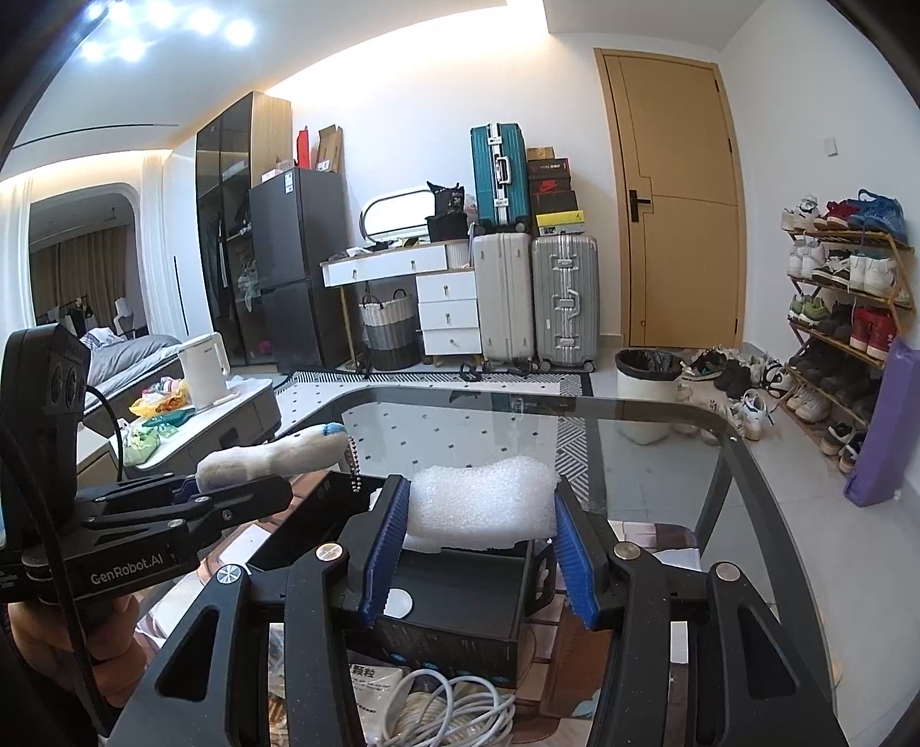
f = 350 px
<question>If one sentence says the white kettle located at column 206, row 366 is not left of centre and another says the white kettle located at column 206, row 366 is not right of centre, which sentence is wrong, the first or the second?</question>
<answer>the first</answer>
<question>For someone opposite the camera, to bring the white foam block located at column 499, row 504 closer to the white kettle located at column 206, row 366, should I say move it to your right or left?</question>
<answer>right</answer>
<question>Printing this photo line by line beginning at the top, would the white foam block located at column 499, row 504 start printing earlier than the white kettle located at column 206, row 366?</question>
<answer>no</answer>
